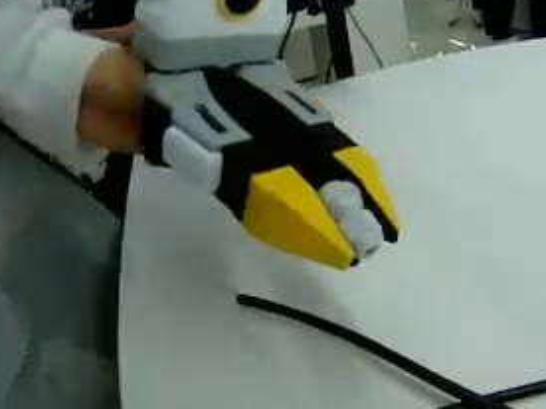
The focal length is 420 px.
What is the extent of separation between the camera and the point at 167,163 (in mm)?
191

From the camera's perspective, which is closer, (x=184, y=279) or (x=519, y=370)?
(x=519, y=370)

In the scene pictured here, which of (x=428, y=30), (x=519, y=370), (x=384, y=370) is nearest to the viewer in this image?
(x=519, y=370)

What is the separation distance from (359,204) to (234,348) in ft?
0.40

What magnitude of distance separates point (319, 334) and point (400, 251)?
80 millimetres

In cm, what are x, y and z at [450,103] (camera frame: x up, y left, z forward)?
(12.0, -19.7, 43.9)

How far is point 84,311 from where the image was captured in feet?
0.98

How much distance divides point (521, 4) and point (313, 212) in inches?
163.90

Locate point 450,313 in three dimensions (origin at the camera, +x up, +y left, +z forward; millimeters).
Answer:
(-60, -96, 208)

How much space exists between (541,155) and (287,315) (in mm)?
259

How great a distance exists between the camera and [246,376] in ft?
0.71

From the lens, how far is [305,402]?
0.630 ft

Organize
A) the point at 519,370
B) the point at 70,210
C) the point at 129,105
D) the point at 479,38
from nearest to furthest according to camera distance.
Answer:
the point at 519,370
the point at 129,105
the point at 70,210
the point at 479,38

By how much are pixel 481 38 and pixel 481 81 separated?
369.1 cm

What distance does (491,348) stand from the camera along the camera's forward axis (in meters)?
0.18

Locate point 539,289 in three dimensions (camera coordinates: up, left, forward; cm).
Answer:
(-4.8, -14.9, 19.8)

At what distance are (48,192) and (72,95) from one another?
15.5cm

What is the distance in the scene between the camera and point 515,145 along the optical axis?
0.33m

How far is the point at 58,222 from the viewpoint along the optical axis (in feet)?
1.12

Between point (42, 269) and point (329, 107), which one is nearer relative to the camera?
point (42, 269)

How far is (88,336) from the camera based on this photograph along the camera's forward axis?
280 mm

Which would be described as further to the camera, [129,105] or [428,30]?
[428,30]

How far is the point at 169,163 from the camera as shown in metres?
0.19
